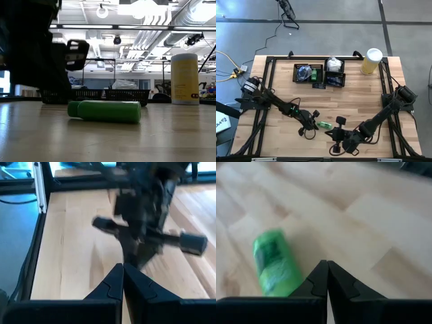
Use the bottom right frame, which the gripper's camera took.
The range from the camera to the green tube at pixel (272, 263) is 0.130 m.
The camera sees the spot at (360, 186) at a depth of 0.202 m.
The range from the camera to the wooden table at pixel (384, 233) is 0.155 m.
